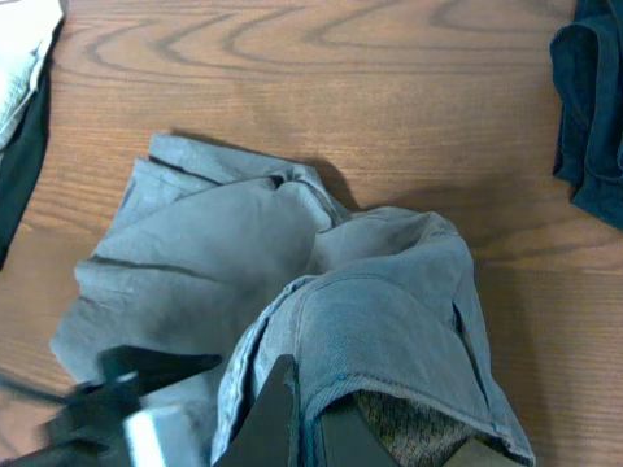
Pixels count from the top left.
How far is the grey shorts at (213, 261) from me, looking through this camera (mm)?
410 millimetres
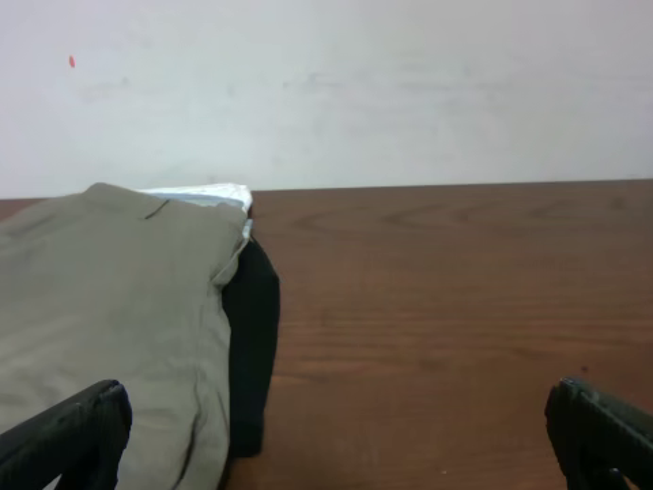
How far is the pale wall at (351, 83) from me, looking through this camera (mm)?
564 millimetres
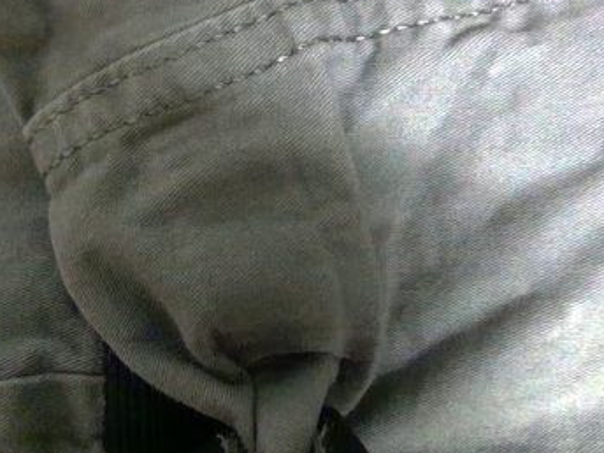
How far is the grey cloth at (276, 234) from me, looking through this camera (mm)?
112 millimetres
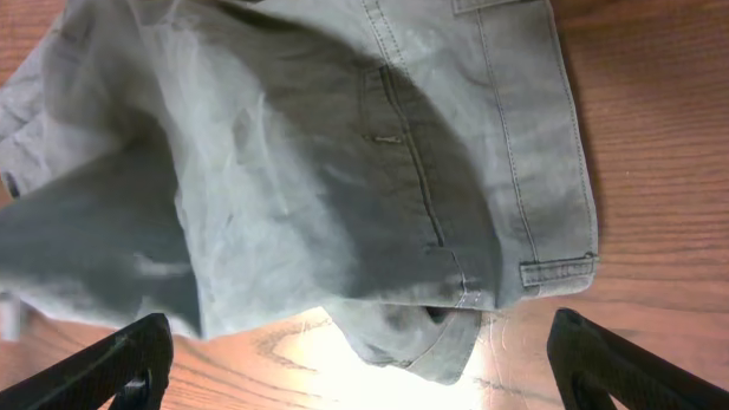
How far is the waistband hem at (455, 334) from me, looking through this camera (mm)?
240 millimetres
